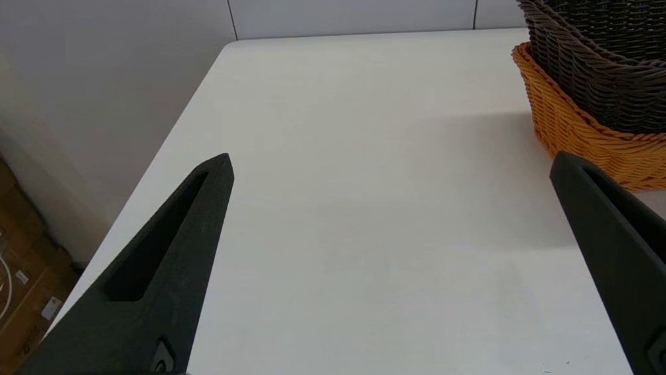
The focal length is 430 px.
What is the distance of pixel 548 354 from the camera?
278 millimetres

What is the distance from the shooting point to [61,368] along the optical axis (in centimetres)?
6.5

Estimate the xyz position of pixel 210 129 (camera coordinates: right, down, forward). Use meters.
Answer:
(-0.146, -0.069, 0.521)

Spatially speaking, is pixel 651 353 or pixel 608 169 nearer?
pixel 651 353

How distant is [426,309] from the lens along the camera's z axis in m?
0.313

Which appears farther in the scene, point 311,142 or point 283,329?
point 311,142

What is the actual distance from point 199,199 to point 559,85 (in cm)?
38.1

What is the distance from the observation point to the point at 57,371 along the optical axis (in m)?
0.065

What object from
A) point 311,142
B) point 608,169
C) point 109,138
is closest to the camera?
point 608,169

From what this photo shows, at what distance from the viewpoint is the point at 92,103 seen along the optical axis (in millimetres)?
836

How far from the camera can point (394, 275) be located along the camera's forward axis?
33.9 centimetres

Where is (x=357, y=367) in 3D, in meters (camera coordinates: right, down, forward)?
(0.017, 0.121, 0.285)

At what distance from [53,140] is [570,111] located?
0.987 meters

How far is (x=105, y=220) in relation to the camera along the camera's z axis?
1.074 m

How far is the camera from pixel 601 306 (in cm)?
29.9

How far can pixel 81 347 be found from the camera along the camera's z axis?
0.224ft

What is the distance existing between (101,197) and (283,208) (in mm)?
778

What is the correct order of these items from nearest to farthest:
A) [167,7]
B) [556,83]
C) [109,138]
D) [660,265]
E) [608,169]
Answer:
[660,265], [608,169], [556,83], [167,7], [109,138]

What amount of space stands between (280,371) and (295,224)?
0.137 meters

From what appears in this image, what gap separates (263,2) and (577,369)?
2.098ft

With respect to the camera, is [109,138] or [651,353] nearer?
[651,353]

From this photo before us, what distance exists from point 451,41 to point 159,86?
0.521 metres

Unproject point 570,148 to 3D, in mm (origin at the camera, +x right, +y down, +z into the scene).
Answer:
(220, -36, 376)
